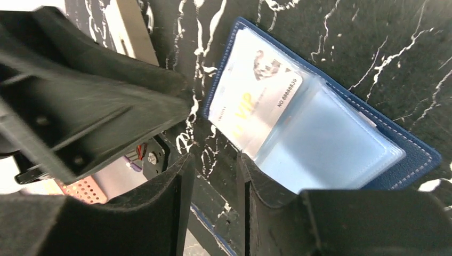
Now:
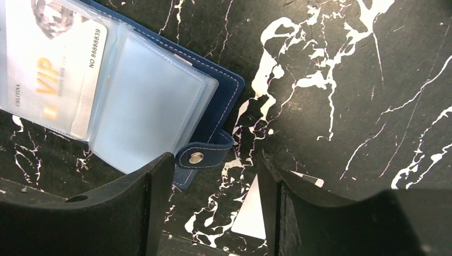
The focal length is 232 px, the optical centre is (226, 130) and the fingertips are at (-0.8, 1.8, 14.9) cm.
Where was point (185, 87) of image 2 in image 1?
[363, 147]
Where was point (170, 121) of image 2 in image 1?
[335, 174]
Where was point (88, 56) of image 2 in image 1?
[279, 97]
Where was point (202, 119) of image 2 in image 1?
[369, 182]
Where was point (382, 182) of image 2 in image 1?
out of view
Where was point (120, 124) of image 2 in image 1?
[287, 158]
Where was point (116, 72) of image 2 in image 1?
[299, 116]
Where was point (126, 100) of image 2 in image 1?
[298, 139]
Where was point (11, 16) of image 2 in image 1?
[239, 61]
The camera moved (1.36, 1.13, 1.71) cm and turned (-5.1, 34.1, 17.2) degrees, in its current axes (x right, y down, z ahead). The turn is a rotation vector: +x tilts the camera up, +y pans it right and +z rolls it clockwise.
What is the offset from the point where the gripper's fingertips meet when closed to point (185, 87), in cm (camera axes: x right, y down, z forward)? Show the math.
Same point in image 1: (363, 147)
Lens distortion: small
Without the rotation = (363, 147) rotated by (5.1, -34.1, -17.2) degrees = (210, 109)
Shift in x = 210 − 185 = 25 px
Pixels from centre = 210 − 226 = -16 px
Depth = (focal length × move right − pixels from centre × move ahead) ÷ shift = (232 × 1.36 − (-16) × 1.71) ÷ 25 = (315.52 − (-27.36)) ÷ 25 = 342.88 ÷ 25 = 13.7 cm
Right of the camera = (x − centre x) × depth ÷ focal length = (185 − 226) × 13.7 ÷ 232 = -2.4 cm
Down from the camera = (y − centre y) × depth ÷ focal length = (87 − 130) × 13.7 ÷ 232 = -2.5 cm
Offset = (right, down, depth) − fingertips = (-2.4, -2.5, 13.7) − (-0.8, 1.8, 14.9) = (-1.6, -4.3, -1.2) cm
If I closed now, would that point be between the fingertips? no
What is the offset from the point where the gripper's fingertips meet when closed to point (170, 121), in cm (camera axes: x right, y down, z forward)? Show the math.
Same point in image 1: (335, 174)
Lens distortion: small
Without the rotation = (335, 174) rotated by (5.1, -34.1, -17.2) degrees = (195, 139)
Shift in x = 195 − 170 = 25 px
Pixels from centre = 195 − 226 = -31 px
Depth = (focal length × move right − pixels from centre × move ahead) ÷ shift = (232 × 1.36 − (-31) × 1.71) ÷ 25 = (315.52 − (-53.01)) ÷ 25 = 368.53 ÷ 25 = 14.7 cm
Right of the camera = (x − centre x) × depth ÷ focal length = (170 − 226) × 14.7 ÷ 232 = -3.5 cm
Down from the camera = (y − centre y) × depth ÷ focal length = (121 − 130) × 14.7 ÷ 232 = -0.6 cm
Offset = (right, down, depth) − fingertips = (-3.5, -0.6, 14.7) − (-0.8, 1.8, 14.9) = (-2.7, -2.4, -0.2) cm
If I closed now, would that point be between the fingertips? no
